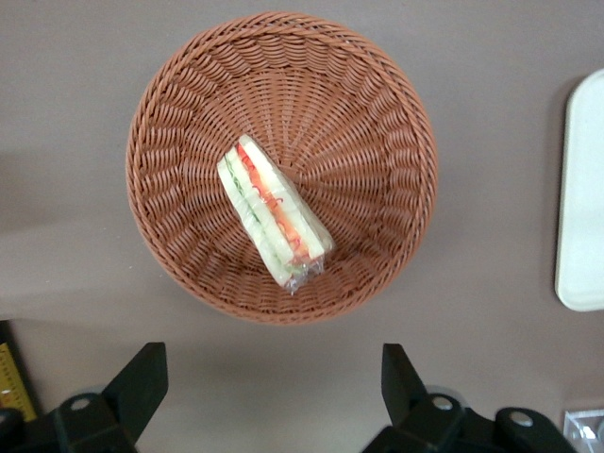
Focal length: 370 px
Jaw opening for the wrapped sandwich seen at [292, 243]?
Roughly 5.5cm.

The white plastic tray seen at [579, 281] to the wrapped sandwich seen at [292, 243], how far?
Roughly 36.4cm.

